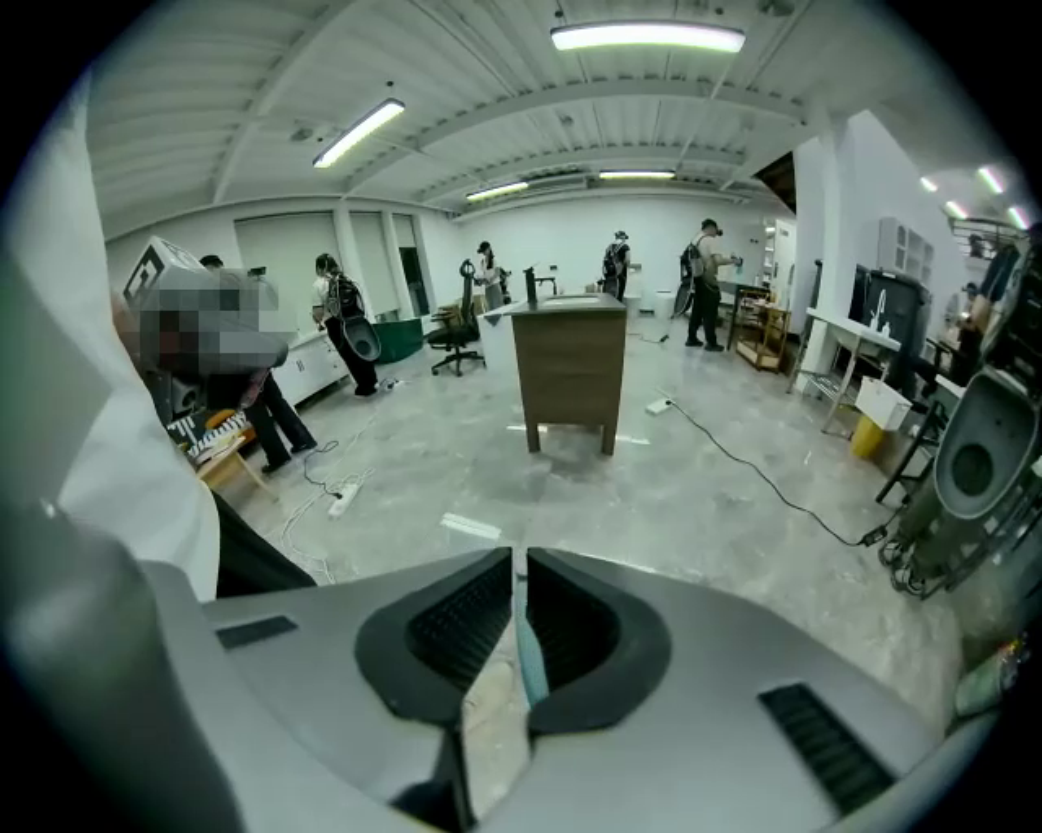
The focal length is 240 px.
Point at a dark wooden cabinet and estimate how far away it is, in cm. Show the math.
Location: (569, 366)
Opposite edges: (520, 383), (622, 375)
Size in pixels = sqrt((622 - 520)^2 + (383 - 375)^2) = 102 px
Physical size ≈ 45.6 cm
Distance = focal length * physical size / size in pixels = 240 * 45.6 / 102 = 107.3 cm
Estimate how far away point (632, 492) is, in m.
1.040
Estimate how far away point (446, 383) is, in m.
2.350
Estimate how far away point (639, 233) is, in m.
3.552
